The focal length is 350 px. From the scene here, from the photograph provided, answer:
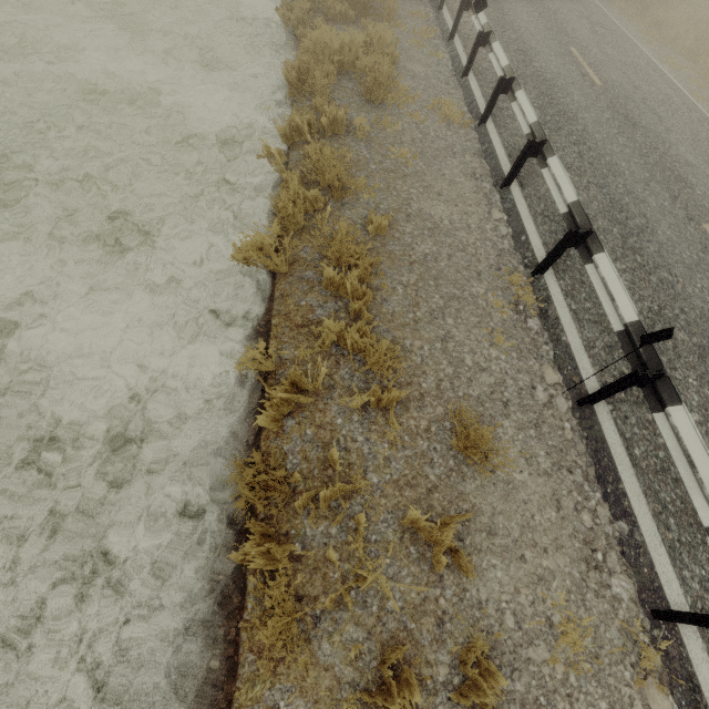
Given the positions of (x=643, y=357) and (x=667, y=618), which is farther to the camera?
(x=643, y=357)

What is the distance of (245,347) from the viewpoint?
13.7 feet

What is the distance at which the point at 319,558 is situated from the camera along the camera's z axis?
298 cm

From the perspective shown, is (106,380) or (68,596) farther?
(106,380)

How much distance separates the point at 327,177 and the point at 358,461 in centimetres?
378

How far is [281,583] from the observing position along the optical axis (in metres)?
2.62

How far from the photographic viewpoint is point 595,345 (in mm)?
4547

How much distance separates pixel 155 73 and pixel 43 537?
325 inches

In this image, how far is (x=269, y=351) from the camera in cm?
375

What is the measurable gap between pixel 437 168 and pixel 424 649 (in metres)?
6.62

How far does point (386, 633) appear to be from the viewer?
280cm

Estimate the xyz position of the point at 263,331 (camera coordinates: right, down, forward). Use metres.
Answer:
(-1.09, -0.27, 4.22)

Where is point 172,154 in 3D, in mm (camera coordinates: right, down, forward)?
(-3030, -3325, 5895)

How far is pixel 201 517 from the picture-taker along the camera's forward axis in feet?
10.8

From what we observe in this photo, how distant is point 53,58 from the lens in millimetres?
6754

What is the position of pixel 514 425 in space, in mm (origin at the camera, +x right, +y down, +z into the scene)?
(1779, 794, 3939)

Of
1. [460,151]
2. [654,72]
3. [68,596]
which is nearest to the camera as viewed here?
[68,596]

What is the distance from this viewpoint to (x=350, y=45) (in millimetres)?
7074

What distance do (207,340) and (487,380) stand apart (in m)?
3.38

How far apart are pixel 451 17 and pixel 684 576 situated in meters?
13.2

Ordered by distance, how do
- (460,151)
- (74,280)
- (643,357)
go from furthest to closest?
(460,151)
(74,280)
(643,357)

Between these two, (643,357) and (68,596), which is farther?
(643,357)

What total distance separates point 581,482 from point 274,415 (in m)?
3.26
